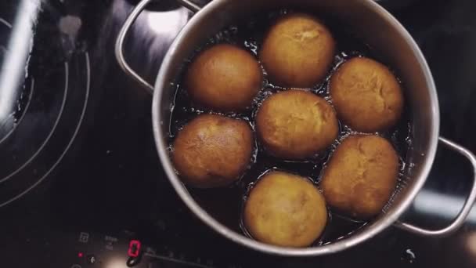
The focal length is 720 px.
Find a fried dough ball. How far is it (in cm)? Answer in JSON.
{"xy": [285, 211], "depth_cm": 60.7}
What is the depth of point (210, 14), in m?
0.635
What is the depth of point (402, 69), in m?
0.666
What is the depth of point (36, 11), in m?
0.726
